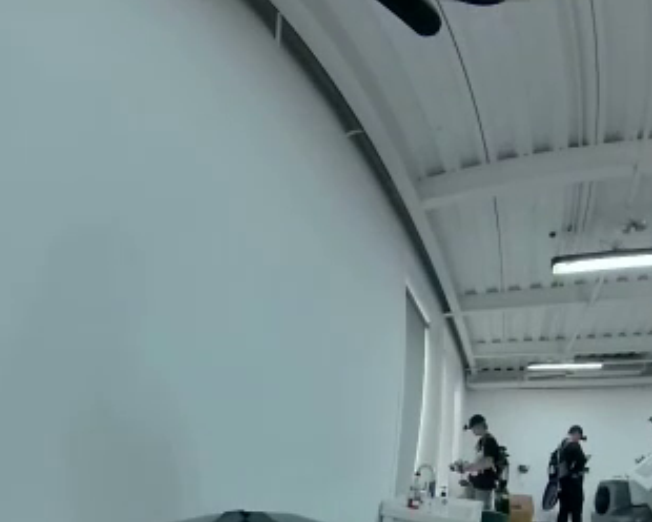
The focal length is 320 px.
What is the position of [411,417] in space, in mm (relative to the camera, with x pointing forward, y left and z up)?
(2628, -816, -1336)

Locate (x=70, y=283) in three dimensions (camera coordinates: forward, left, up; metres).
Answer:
(0.430, 0.422, -0.012)

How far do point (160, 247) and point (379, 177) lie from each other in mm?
1956

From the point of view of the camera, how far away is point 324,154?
1.575 meters

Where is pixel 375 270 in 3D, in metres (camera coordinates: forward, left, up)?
(1.830, -0.274, -0.048)

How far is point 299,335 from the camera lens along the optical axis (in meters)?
1.015

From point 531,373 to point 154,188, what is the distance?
663.6 cm

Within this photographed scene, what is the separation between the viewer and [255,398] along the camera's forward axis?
0.757 metres

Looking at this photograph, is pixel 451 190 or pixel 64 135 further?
pixel 451 190

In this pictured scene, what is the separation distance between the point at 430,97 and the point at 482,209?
1090mm

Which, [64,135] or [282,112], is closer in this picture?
[64,135]

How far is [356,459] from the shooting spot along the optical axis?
3.970ft

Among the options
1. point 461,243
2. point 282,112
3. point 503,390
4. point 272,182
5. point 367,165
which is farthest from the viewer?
point 503,390

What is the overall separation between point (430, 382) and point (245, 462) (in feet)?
10.526

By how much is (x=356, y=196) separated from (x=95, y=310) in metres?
1.531

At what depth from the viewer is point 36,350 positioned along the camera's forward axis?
344 mm

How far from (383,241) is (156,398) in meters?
1.773

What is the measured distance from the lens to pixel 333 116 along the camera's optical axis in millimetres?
1844

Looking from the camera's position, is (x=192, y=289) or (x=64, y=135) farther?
(x=192, y=289)

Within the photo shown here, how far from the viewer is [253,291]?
85.9cm

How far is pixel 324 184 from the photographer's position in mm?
1482

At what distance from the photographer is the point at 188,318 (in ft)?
2.086

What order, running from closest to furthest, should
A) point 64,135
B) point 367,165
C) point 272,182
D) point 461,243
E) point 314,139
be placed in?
point 64,135, point 272,182, point 314,139, point 367,165, point 461,243
